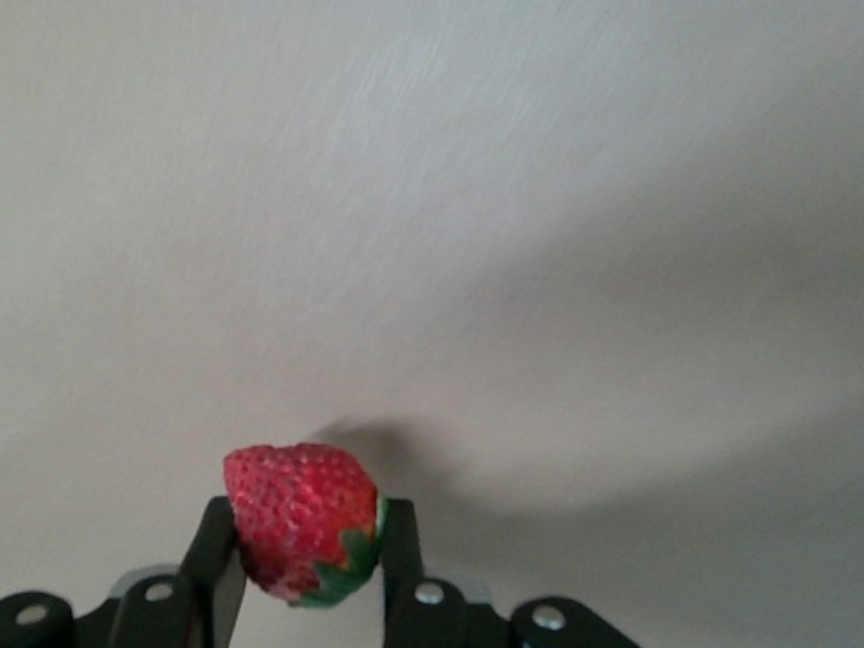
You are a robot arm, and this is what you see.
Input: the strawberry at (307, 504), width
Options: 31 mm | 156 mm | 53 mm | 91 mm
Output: 31 mm
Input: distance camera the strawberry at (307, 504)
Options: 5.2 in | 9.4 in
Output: 5.2 in
